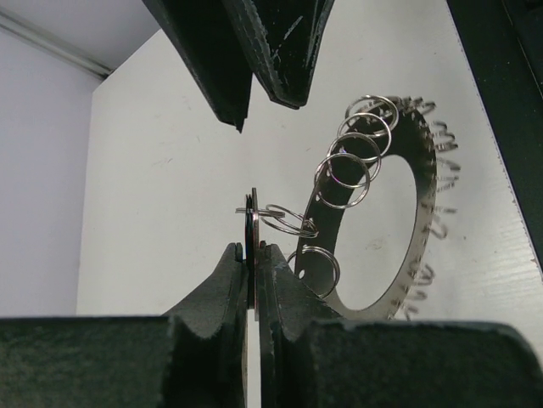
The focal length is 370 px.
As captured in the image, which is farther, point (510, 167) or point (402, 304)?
point (402, 304)

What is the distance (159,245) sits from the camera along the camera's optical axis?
0.550m

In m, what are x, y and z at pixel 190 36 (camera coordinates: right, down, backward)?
(-0.033, -0.068, -0.150)

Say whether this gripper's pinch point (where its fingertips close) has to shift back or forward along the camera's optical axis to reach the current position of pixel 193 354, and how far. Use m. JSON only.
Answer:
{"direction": "back", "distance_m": 0.113}

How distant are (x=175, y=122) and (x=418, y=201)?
1.345 ft

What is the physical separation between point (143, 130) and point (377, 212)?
1.527 feet

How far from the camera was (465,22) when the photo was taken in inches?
13.10

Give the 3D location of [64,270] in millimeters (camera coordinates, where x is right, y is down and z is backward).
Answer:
(-387, 125, -675)

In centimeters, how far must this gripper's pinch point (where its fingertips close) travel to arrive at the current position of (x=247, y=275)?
4.6

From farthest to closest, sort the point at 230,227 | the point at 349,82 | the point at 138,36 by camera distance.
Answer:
the point at 138,36
the point at 230,227
the point at 349,82

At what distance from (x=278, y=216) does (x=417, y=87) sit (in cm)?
19.2

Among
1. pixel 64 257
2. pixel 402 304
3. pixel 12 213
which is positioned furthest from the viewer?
pixel 64 257

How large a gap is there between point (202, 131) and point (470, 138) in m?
0.357

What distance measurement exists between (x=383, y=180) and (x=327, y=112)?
107 mm

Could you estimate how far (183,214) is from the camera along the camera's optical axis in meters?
0.529

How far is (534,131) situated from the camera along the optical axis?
0.284 metres

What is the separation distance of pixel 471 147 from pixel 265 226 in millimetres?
223

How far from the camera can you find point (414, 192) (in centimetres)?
33.0

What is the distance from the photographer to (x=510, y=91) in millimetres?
300

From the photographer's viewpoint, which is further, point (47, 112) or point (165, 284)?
point (47, 112)

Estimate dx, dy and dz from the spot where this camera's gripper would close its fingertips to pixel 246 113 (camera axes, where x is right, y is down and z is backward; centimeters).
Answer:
(-0.7, -6.1, -2.0)

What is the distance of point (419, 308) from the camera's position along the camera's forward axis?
30.6cm

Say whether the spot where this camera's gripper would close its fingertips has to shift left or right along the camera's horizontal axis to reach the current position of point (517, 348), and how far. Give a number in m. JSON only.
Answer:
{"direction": "right", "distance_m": 0.027}

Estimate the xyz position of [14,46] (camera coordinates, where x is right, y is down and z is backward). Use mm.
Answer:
(-508, -311, -711)

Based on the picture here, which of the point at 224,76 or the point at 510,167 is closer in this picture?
the point at 224,76

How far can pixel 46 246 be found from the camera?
660 mm

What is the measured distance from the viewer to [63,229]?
0.692 metres
